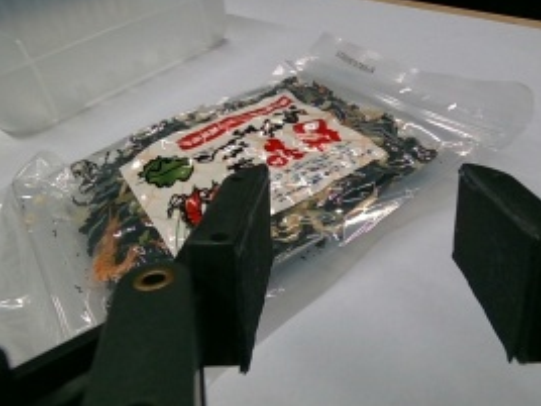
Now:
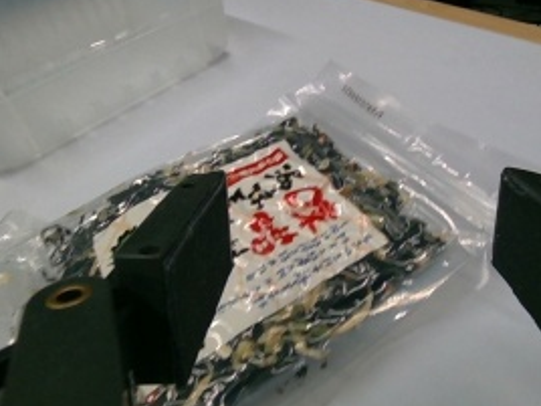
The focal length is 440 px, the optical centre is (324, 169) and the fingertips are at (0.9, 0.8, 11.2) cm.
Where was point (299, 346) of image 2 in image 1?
[316, 226]
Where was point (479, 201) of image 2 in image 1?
[466, 120]
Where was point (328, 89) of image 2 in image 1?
[322, 56]
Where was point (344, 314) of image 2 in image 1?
[353, 201]
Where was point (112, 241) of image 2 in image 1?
[138, 168]
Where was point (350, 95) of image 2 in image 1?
[343, 58]
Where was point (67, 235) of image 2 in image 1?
[94, 168]
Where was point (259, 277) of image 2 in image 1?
[276, 182]
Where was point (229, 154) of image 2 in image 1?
[239, 103]
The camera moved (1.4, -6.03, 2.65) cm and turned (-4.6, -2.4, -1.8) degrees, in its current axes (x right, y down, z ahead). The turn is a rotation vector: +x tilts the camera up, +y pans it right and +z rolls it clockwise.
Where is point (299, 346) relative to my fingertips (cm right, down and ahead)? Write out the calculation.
In image 1: (316, 226)
Lens distortion: small
With the camera's turn undone = (316, 226) rotated by (4.6, 2.4, 1.8) degrees = (333, 190)
Disparity in y = 190 - 346 = -156 px
Pixels from centre = 190 - 169 = 21 px
Depth = (focal length * move down - pixels from centre * move ahead) / disparity = (440 * (-6.03) - 21 * 2.65) / (-156) = (-2653.2 - 55.65) / (-156) = -2708.85 / (-156) = 17.4 cm
Right of the camera = (x - centre x) * depth / focal length = (299 - 324) * 17.4 / 440 = -1.0 cm
Down from the camera = (y - centre y) * depth / focal length = (346 - 169) * 17.4 / 440 = 7.0 cm
From the fingertips = (right, down, depth) - fingertips = (-1.0, 7.0, 17.4) - (0.9, 0.8, 11.2) = (-1.9, 6.2, 6.2) cm
Would closing now pinch that exact spot? no
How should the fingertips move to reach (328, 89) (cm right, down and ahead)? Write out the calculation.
In image 1: (322, 56)
Lens distortion: small
With the camera's turn undone = (322, 56) rotated by (4.6, 2.4, 1.8) degrees = (345, 18)
Disparity in y = 18 - 89 = -71 px
Pixels from centre = 18 - 169 = -151 px
Depth = (focal length * move down - pixels from centre * move ahead) / disparity = (440 * (-6.03) - (-151) * 2.65) / (-71) = (-2653.2 - (-400.15)) / (-71) = -2253.05 / (-71) = 31.7 cm
Right of the camera = (x - centre x) * depth / focal length = (328 - 324) * 31.7 / 440 = 0.3 cm
Down from the camera = (y - centre y) * depth / focal length = (89 - 169) * 31.7 / 440 = -5.8 cm
From the fingertips = (right, down, depth) - fingertips = (0.3, -5.8, 31.7) - (0.9, 0.8, 11.2) = (-0.6, -6.6, 20.5) cm
Would closing now pinch that exact spot? no
